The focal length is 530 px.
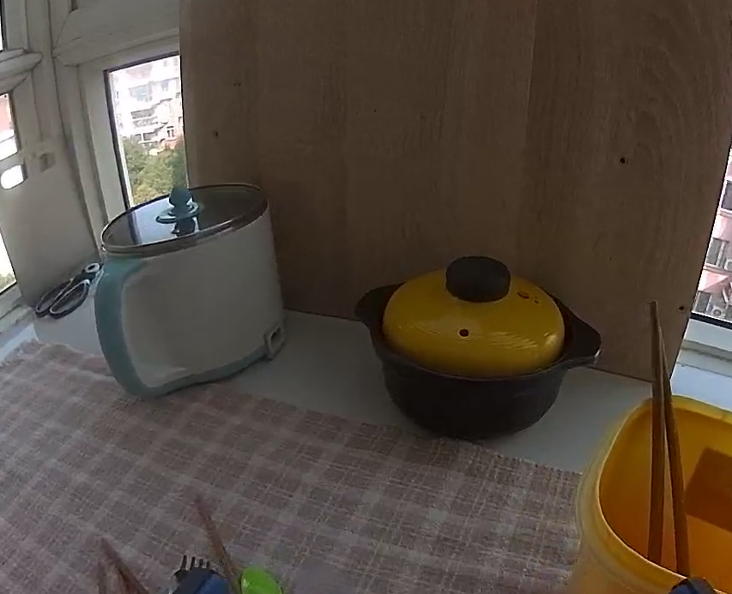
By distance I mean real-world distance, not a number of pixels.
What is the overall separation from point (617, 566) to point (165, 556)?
0.30 metres

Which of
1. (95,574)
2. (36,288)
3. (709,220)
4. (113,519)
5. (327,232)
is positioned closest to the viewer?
(95,574)

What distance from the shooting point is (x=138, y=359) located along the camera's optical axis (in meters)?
0.43

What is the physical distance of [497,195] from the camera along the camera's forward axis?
45.8cm

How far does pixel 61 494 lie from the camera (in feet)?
1.23

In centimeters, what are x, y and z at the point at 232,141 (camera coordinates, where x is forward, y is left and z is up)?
(55.3, 14.8, 17.5)

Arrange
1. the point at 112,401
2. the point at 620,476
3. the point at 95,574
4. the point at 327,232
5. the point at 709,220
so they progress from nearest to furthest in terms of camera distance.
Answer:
the point at 620,476 < the point at 95,574 < the point at 709,220 < the point at 112,401 < the point at 327,232

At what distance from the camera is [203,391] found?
48.2 cm

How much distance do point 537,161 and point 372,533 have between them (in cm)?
32.9

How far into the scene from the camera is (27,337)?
2.066 feet

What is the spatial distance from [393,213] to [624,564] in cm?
40.2

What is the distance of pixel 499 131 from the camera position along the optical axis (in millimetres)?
435

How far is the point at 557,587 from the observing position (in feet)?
0.90

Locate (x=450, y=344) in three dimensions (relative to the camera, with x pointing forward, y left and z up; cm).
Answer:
(36.9, -5.9, -3.3)

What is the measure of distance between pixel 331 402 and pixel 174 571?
0.665 ft

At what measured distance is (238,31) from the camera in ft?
1.63

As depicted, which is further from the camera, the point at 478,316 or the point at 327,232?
the point at 327,232

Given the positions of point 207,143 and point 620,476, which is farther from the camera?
point 207,143

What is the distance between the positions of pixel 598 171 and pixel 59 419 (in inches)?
21.74

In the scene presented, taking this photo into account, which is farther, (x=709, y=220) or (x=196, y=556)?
(x=709, y=220)

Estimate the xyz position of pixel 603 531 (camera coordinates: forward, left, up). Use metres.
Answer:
(0.162, -0.085, -0.082)

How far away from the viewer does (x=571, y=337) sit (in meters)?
0.39

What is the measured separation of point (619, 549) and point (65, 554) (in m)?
0.38
